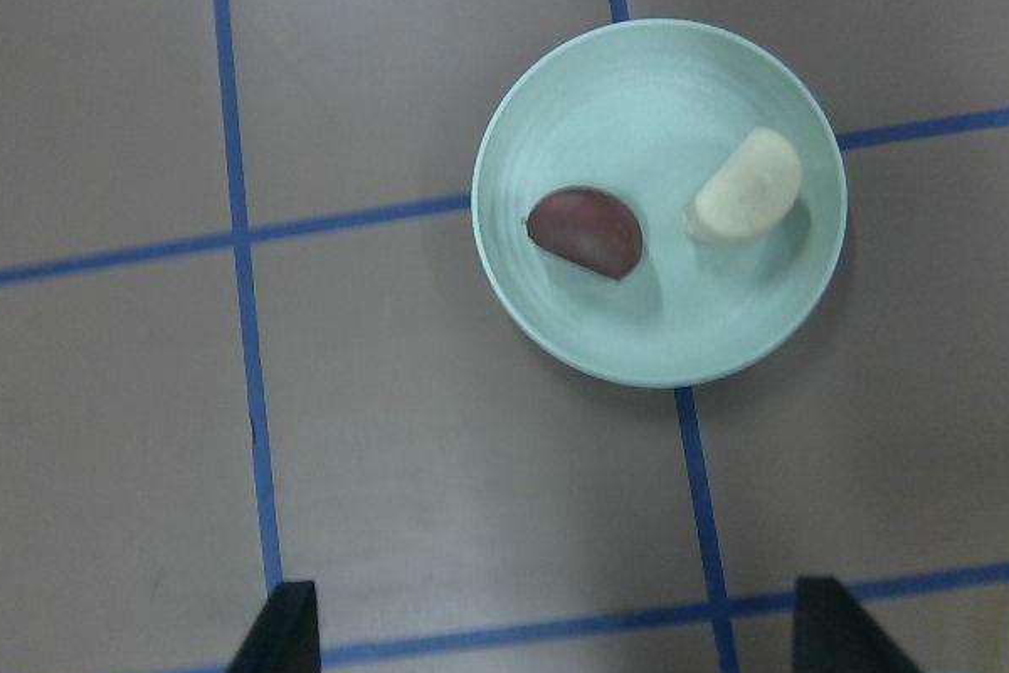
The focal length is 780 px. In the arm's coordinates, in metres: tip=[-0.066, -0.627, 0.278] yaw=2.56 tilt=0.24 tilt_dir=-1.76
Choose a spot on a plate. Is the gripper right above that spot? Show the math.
Plate: at (638, 108)
Where the gripper would land: (560, 478)
Offset right in the picture ≈ 0.048 m
Offset up in the picture ≈ 0.209 m
Picture right, in the arm's axes = (cos(yaw), sin(yaw)) = (cos(2.56), sin(2.56)) = (-0.836, 0.549)
Picture up, in the arm's axes = (-sin(yaw), cos(yaw)) = (-0.549, -0.836)
Move = offset right × picture right + offset up × picture up = 0.048 × (-0.836, 0.549) + 0.209 × (-0.549, -0.836) = (-0.155, -0.148) m
New position = tip + move = (-0.066, -0.627) + (-0.155, -0.148) = (-0.221, -0.775) m
Distance to move = √((-0.155)² + (-0.148)²) = 0.214 m
Lined up (within 0.02 m)? 0.214 ≥ 0.02, so no
